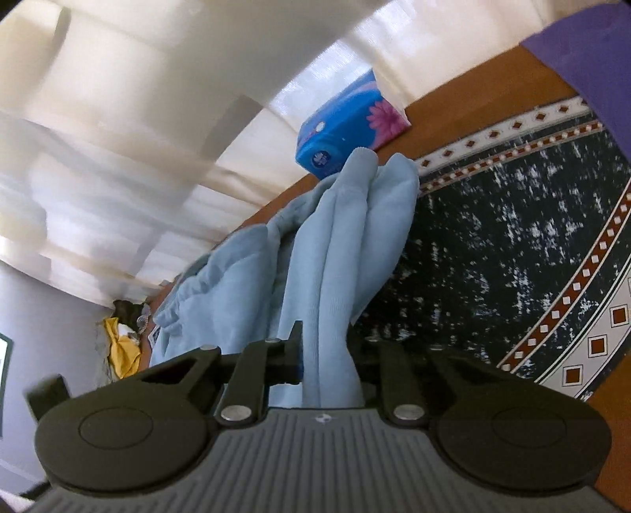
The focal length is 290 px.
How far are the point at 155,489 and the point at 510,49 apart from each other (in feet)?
1.40

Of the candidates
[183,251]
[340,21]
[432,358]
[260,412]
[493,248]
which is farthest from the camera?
[183,251]

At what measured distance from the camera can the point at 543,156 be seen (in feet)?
0.53

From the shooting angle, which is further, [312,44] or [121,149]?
[121,149]

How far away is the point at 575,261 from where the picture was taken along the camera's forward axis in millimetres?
127

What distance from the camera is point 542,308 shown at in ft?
0.44

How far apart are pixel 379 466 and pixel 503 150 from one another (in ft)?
0.79

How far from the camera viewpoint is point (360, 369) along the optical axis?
0.296 feet

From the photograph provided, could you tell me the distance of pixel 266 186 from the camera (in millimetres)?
456

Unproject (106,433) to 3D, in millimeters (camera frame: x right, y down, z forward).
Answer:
(-46, 35, 43)

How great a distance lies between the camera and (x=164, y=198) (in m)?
0.48

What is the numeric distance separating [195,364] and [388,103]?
0.972ft

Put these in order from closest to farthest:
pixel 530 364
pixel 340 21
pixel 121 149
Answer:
pixel 530 364
pixel 340 21
pixel 121 149

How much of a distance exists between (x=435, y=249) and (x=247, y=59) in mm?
294

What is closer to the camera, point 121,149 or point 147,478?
point 147,478

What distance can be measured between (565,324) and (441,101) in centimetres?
26.9

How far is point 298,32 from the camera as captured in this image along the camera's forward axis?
247 mm

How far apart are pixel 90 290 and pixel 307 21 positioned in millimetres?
1165

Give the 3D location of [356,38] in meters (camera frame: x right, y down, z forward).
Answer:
(0.038, -0.250, 0.251)

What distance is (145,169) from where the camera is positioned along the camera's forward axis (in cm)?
41.9

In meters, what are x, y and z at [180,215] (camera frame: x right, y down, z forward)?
(-0.277, -0.100, 0.526)

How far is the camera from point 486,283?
169 mm

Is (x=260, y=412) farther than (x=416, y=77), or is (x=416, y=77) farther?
(x=416, y=77)
